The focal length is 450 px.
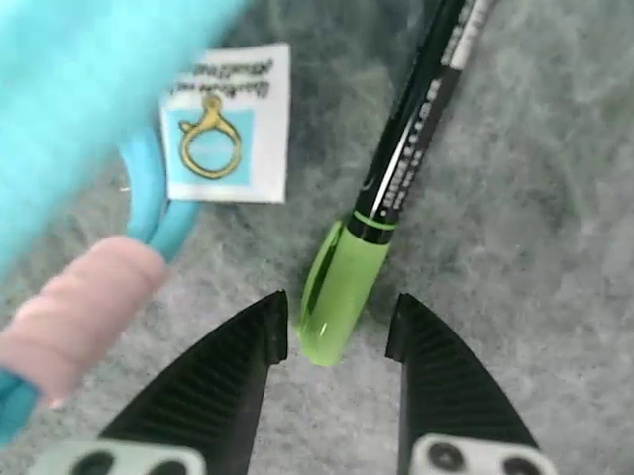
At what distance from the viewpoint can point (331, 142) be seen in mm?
106

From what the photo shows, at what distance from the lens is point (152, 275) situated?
0.282 feet

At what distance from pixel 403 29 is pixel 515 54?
25mm

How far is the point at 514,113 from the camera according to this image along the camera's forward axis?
10.2 cm

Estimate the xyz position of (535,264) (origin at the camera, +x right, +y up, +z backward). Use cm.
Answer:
(5.6, -0.7, -12.0)

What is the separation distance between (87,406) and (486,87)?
0.15 metres

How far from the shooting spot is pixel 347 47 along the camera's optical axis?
9.7cm

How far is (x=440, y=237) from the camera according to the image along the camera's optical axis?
0.12m

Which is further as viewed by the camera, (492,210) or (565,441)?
(565,441)

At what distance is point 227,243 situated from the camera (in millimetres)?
119

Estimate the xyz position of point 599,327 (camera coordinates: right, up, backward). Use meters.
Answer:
(0.079, -0.026, -0.130)

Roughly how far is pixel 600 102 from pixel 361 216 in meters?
0.06

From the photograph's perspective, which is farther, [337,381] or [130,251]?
[337,381]

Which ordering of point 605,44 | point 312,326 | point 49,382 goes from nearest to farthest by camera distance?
point 49,382, point 605,44, point 312,326

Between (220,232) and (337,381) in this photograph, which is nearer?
(220,232)

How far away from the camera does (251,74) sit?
0.09 metres

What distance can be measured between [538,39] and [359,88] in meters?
0.04

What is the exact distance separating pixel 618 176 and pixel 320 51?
0.08 m

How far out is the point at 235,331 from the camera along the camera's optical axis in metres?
0.11

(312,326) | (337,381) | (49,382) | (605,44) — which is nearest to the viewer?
(49,382)

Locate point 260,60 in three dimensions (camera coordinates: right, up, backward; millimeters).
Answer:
(-13, 34, -86)

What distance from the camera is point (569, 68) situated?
0.323ft

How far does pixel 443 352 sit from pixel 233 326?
0.05 metres
